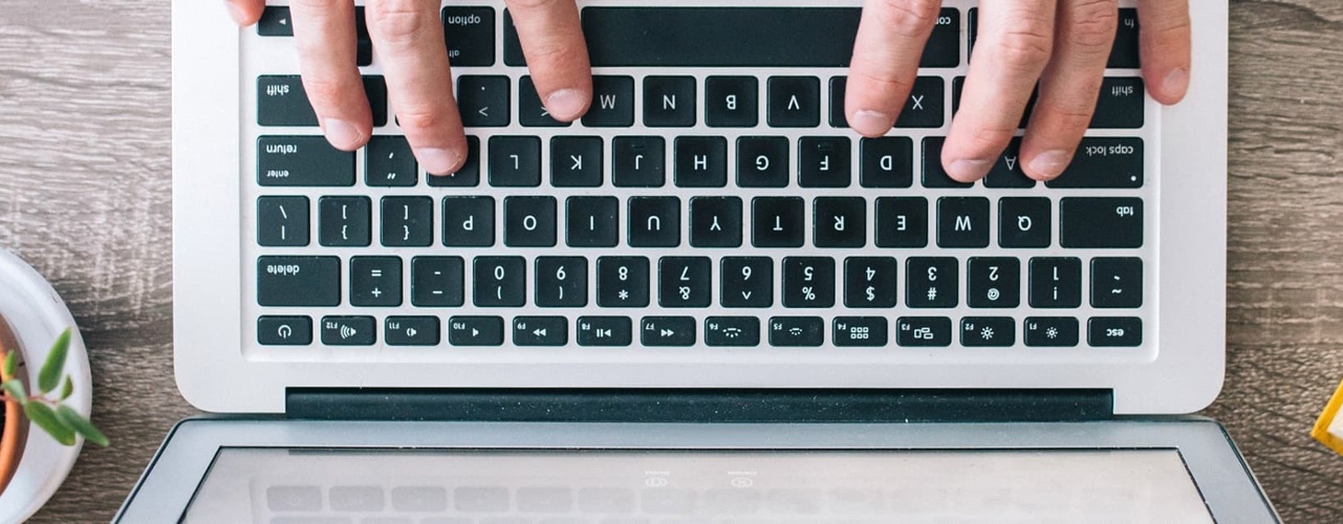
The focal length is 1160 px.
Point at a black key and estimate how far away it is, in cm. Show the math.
Position in the image: (302, 162)
Endpoints: (257, 157), (353, 168)
Apparent span = sqrt((353 - 257)^2 + (168 - 157)^2) = 97 px
Physical span: about 3.0 cm
Depth = focal length * physical span / apparent span = 1160 * 3.0 / 97 = 35.9 cm
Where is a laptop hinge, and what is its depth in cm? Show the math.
Position in the image: (688, 401)
Endpoints: (285, 401), (1111, 409)
Apparent span = sqrt((1111 - 285)^2 + (409 - 401)^2) = 826 px
Physical span: about 25.9 cm
Depth = focal length * physical span / apparent span = 1160 * 25.9 / 826 = 36.4 cm
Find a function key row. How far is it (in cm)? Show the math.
Position in the image: (679, 329)
Endpoints: (257, 329), (1136, 336)
Apparent span = sqrt((1136 - 257)^2 + (336 - 329)^2) = 879 px
Physical span: about 27.1 cm
Depth = focal length * physical span / apparent span = 1160 * 27.1 / 879 = 35.8 cm
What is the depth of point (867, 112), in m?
0.344
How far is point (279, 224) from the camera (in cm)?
35.5
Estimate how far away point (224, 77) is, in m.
0.353
